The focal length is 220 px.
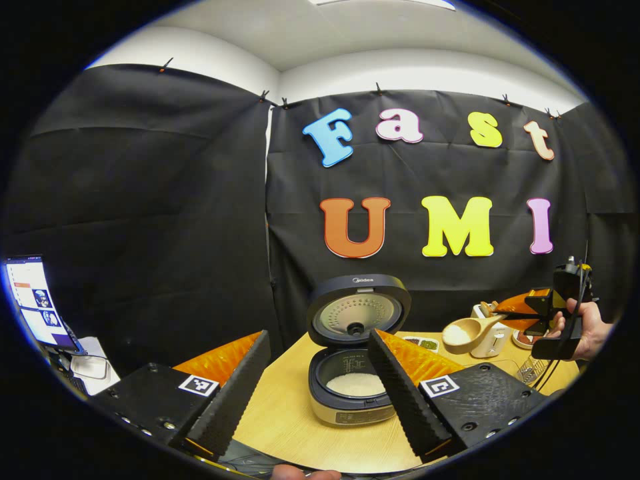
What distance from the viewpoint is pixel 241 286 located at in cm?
91.3

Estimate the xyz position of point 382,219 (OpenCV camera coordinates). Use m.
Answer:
(0.278, -0.107, 0.916)

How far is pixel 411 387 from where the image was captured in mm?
66

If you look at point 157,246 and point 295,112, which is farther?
point 295,112

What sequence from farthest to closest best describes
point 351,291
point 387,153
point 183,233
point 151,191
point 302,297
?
point 302,297, point 387,153, point 183,233, point 151,191, point 351,291

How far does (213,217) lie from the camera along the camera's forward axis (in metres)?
0.818

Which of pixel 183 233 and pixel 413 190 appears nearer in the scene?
pixel 183 233

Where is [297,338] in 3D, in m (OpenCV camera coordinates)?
(-0.129, 0.606, 1.039)

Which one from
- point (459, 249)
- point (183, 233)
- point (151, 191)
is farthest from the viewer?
point (459, 249)

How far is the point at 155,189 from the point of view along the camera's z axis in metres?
0.597

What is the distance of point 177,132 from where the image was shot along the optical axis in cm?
62.6

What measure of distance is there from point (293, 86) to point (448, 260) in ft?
4.962

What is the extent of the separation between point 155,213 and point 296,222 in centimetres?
65.0

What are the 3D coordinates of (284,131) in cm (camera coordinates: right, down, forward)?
(-20.7, -69.6, 105.0)

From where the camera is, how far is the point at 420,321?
84.1 cm

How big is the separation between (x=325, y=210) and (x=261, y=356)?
909 millimetres

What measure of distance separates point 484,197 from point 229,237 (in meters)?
1.194

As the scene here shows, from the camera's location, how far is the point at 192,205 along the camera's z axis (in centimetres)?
73.6

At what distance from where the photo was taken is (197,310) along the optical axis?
2.382 ft

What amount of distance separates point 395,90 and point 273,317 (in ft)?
5.181

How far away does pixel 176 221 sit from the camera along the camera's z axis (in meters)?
0.681

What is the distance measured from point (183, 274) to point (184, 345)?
347 millimetres

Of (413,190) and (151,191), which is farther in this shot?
(413,190)
